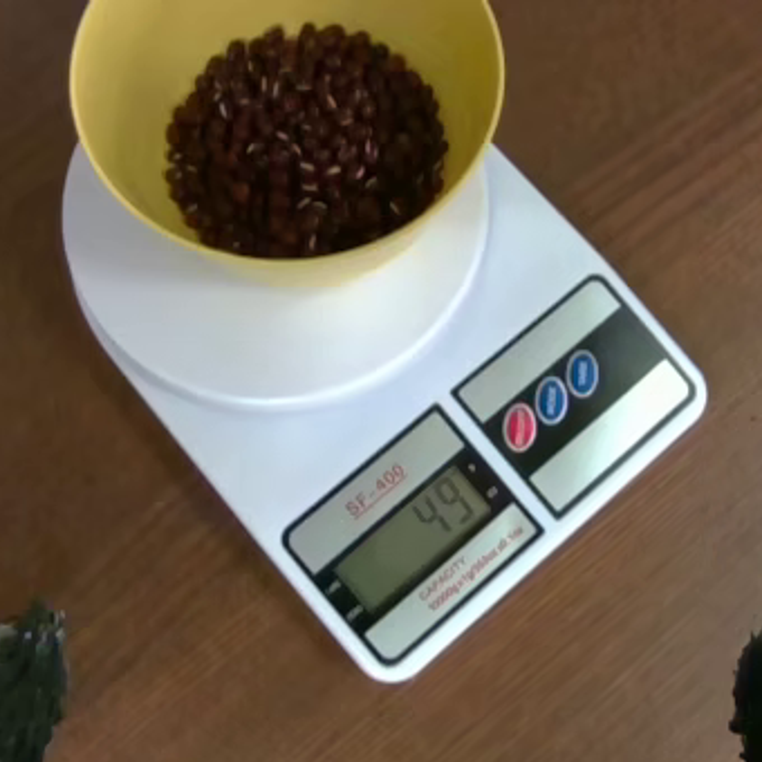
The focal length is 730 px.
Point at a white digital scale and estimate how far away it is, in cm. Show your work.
Position in the image: (420, 411)
Opposite edges: (191, 458), (524, 179)
Size in the image = √((524 − 191)² + (458 − 179)²) = 434 px
Physical size ≈ 15.1 cm
Depth = focal length × physical size ÷ size in the image = 730 × 15.1 ÷ 434 = 25.4 cm
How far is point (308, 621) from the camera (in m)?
0.25
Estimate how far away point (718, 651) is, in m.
0.25
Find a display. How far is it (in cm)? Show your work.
Position in the image: (444, 512)
Opposite edges: (351, 589), (472, 489)
Size in the image = √((472 − 351)² + (589 − 489)²) = 157 px
Physical size ≈ 5.1 cm
Depth = focal length × physical size ÷ size in the image = 730 × 5.1 ÷ 157 = 23.7 cm
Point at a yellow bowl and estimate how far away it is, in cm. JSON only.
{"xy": [146, 43], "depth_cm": 21.9}
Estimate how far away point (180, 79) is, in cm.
23.6
